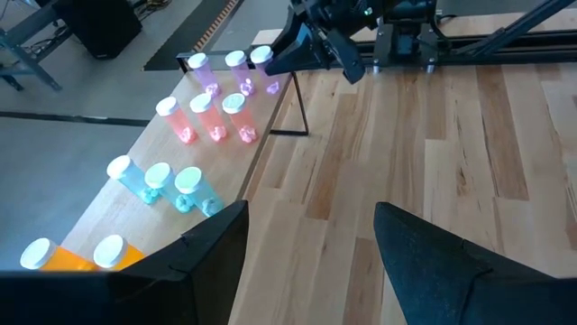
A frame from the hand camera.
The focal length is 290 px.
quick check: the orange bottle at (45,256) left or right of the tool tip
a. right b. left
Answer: b. left
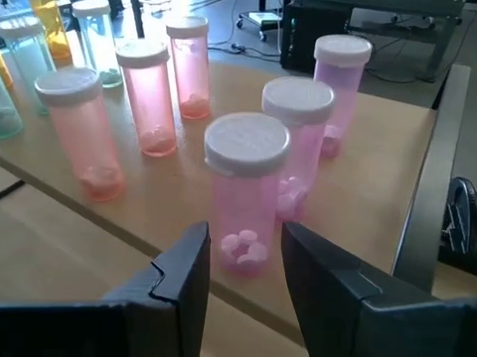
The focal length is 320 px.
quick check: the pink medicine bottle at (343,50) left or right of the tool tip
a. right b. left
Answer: a. right
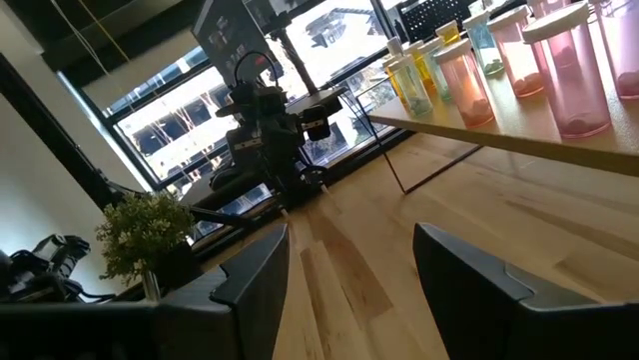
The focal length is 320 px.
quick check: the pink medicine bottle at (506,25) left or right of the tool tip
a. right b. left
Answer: a. right
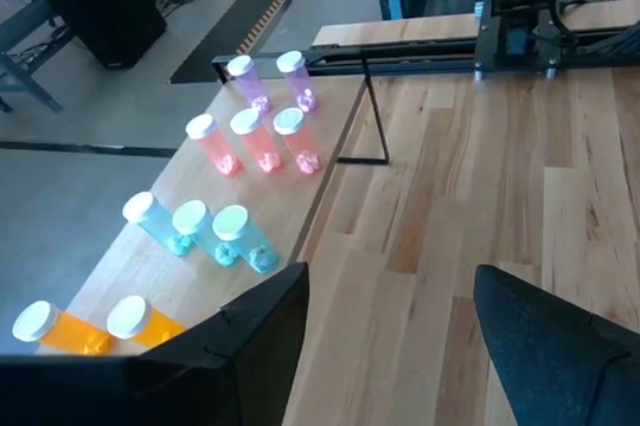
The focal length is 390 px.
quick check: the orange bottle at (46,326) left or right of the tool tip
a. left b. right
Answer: a. left
